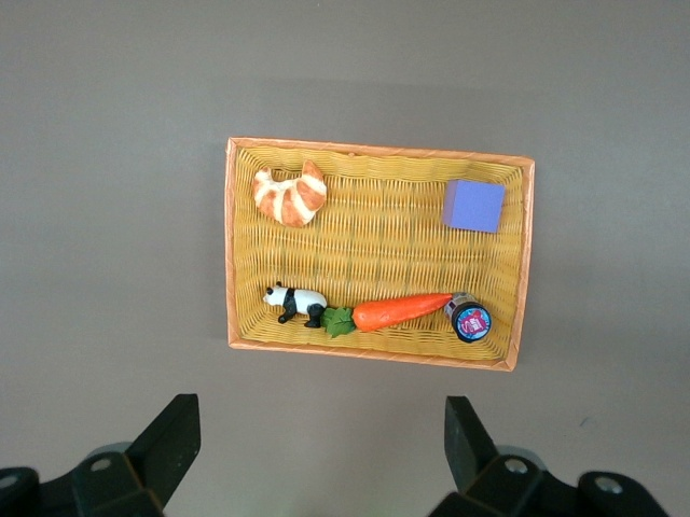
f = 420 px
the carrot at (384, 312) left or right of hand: right
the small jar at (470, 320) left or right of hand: right
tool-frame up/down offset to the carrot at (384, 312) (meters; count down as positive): 0.05
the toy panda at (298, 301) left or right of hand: left
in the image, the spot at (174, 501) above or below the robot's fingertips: below
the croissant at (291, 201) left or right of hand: left
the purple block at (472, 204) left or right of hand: right
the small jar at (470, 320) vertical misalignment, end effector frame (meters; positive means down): 0.04
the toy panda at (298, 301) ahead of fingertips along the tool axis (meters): 0.43
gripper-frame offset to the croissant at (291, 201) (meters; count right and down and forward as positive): [-0.07, -0.11, 0.40]
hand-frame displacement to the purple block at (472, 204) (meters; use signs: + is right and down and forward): [0.17, -0.10, 0.38]
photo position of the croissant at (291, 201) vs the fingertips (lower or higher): higher
